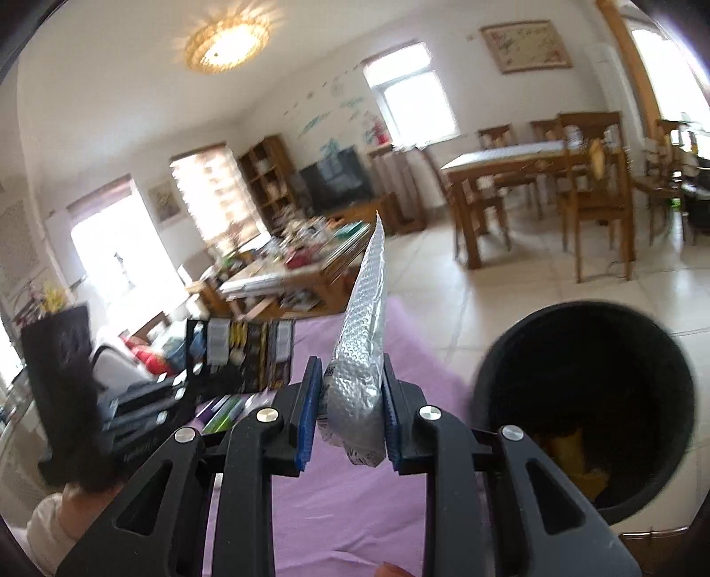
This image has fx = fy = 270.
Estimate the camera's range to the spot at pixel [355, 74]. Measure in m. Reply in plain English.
It's about 2.64 meters away.
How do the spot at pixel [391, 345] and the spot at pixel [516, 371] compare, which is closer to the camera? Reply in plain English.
The spot at pixel [516, 371], by the look of it.
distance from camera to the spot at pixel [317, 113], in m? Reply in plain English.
3.20 meters, roughly.
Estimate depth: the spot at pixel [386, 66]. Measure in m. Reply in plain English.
I'd say 2.45 meters.
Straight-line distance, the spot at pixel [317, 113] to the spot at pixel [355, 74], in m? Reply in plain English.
approx 0.81 meters
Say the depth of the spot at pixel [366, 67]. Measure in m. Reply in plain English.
It's roughly 2.52 meters from the lens.
